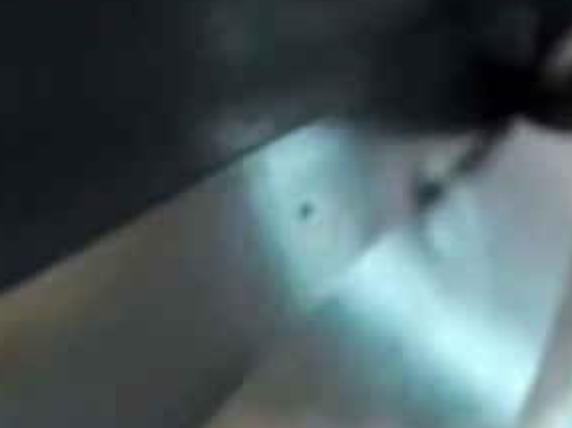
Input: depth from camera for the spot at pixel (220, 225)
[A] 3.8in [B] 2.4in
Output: [B] 2.4in
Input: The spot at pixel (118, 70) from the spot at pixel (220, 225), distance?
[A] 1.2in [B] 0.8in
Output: [B] 0.8in
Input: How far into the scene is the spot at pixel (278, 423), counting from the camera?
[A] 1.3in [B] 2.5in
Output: [B] 2.5in
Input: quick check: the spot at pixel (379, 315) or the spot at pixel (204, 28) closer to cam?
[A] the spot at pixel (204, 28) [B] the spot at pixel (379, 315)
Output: [A] the spot at pixel (204, 28)
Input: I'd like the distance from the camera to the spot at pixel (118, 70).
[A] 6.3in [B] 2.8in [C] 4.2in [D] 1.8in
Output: [D] 1.8in
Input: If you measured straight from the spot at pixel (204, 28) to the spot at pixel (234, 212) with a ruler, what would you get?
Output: 0.7in
